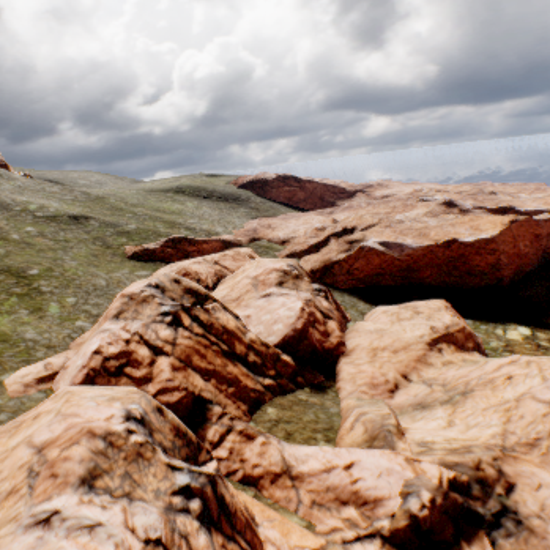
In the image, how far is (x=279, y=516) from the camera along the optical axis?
26028mm

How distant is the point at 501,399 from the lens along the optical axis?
114 ft

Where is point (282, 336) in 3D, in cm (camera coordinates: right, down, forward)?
(33, 472, 4078)

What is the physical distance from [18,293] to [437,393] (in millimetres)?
34858

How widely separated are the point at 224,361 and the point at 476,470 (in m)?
15.2

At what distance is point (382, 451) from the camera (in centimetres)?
2934

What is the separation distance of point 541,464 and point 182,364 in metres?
20.1

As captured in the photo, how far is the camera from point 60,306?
42.4 m

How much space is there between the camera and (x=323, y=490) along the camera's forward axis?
2738cm

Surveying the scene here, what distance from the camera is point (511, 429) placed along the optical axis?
32426 millimetres

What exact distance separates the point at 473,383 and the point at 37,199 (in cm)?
6242

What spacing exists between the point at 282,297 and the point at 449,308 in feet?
70.7

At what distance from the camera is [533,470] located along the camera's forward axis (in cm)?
2989

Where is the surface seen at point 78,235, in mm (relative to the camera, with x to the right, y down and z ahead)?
(-25474, -5048, 61633)

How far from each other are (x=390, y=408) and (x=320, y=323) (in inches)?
440

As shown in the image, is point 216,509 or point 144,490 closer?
point 144,490

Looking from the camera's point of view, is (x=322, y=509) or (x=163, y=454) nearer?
(x=163, y=454)

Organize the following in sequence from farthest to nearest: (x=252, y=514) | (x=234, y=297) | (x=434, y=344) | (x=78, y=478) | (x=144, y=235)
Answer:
(x=144, y=235)
(x=234, y=297)
(x=434, y=344)
(x=252, y=514)
(x=78, y=478)

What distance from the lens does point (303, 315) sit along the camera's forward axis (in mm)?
41467

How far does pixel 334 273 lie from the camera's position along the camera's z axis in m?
63.1

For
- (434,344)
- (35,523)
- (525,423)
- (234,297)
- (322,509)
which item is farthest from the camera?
(234,297)

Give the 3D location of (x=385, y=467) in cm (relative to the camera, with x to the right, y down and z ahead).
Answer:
(543, 984, 2831)
